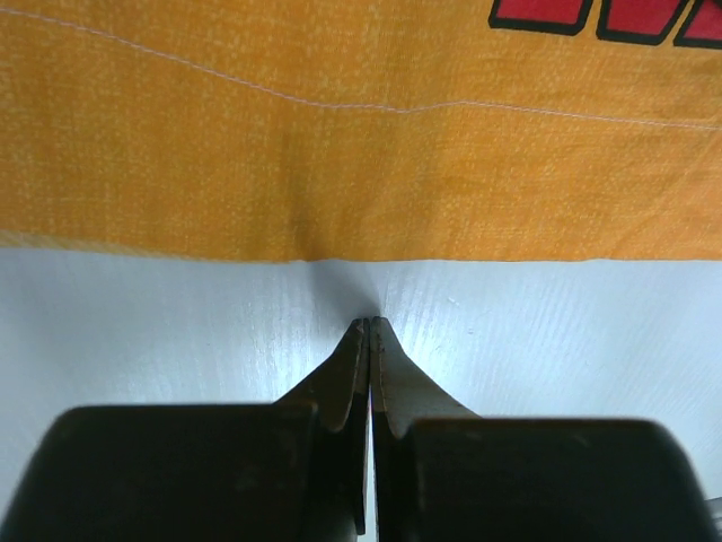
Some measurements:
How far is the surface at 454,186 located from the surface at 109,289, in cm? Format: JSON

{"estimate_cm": 9.7}

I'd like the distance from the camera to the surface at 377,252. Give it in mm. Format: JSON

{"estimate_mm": 129}

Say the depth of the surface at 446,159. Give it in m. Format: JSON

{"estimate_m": 0.115}

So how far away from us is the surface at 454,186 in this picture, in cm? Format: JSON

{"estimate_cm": 12.0}

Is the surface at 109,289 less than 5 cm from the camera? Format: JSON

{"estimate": false}

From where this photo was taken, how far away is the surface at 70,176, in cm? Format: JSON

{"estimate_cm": 9.8}

